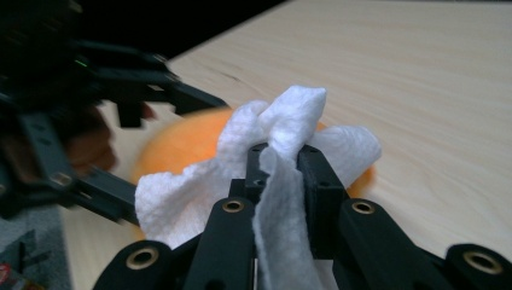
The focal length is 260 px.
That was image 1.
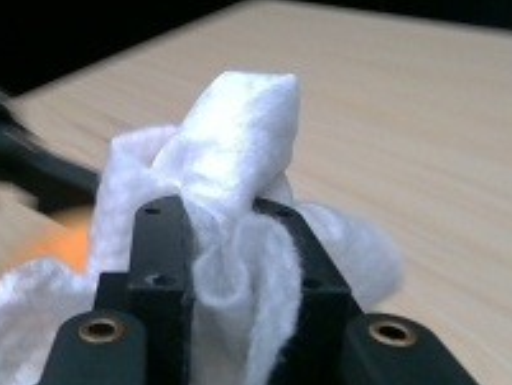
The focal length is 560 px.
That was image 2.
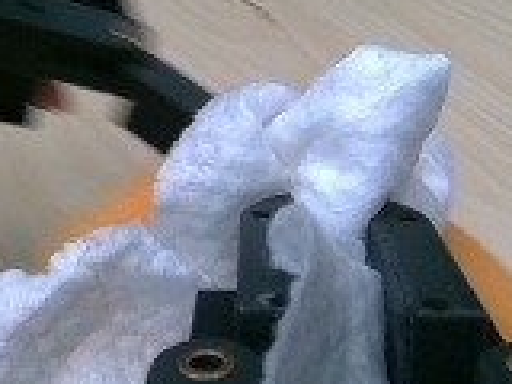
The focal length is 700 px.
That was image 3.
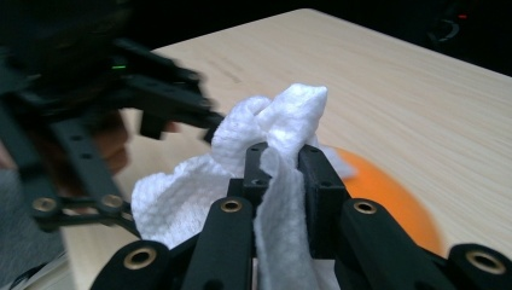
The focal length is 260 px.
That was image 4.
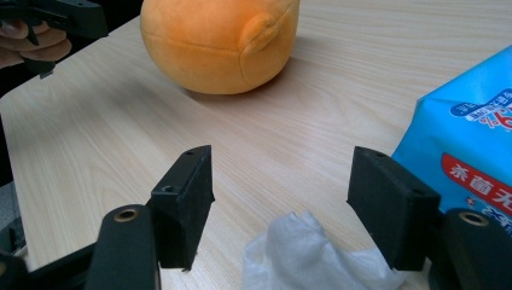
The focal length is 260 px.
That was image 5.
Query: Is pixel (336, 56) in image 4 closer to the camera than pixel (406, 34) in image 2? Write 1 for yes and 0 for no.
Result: 1
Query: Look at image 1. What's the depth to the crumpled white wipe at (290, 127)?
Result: 4 inches.
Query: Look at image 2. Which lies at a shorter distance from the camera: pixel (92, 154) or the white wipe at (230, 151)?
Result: The white wipe at (230, 151).
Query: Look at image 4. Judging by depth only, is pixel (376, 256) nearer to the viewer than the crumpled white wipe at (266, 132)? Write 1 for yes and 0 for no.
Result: 1
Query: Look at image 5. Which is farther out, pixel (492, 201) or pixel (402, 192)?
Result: Pixel (492, 201).
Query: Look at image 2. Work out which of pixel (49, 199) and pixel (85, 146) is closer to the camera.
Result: Pixel (49, 199).
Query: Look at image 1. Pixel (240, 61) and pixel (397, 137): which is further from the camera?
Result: Pixel (240, 61).
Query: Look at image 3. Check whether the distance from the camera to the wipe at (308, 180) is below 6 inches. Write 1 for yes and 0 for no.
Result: 1
